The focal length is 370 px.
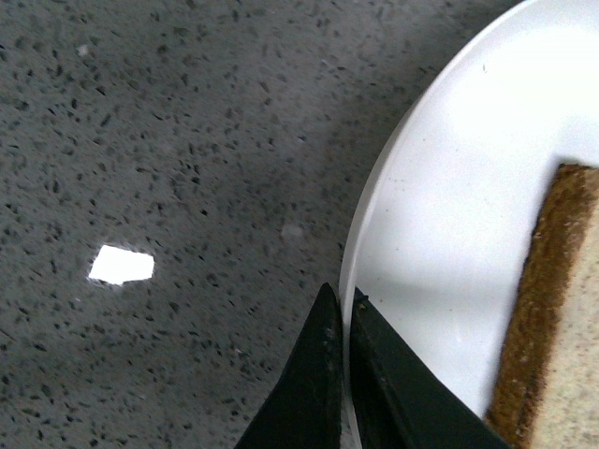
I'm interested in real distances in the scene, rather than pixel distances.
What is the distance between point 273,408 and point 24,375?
7.4cm

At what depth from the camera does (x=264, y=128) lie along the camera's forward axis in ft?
0.345

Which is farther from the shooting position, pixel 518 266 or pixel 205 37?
pixel 518 266

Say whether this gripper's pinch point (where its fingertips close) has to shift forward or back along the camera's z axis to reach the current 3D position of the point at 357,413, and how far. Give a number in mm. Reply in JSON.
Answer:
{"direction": "back", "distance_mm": 19}

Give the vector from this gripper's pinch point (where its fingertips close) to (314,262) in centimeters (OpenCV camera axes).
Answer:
(-0.6, -0.9, 1.1)

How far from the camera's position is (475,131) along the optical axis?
111 millimetres

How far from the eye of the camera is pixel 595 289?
0.111 metres

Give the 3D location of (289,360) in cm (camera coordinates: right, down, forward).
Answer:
(-0.2, 2.5, 7.1)

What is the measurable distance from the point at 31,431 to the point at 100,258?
48mm

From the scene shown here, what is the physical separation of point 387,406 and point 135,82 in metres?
0.094

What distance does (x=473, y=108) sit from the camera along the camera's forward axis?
10.9 centimetres

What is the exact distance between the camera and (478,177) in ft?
0.376

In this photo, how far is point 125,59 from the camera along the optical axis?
94 mm

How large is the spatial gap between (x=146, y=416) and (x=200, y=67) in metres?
0.097

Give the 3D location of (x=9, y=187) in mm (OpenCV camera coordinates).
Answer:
(-70, -10, 90)

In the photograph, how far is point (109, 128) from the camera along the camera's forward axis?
9.4 centimetres

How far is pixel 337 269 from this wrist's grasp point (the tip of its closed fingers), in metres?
0.015

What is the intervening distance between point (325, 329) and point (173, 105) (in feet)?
0.226

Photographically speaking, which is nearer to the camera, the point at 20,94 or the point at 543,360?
the point at 20,94

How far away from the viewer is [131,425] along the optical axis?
0.337ft

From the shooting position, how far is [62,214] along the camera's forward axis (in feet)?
0.306

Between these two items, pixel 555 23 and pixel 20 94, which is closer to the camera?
pixel 20 94

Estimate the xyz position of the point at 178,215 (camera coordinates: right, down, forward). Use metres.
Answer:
(-0.033, -0.004, 0.101)

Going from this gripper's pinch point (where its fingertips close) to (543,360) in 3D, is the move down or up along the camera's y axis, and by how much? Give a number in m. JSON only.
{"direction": "down", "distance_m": 0.020}

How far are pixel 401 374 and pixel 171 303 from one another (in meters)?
0.065
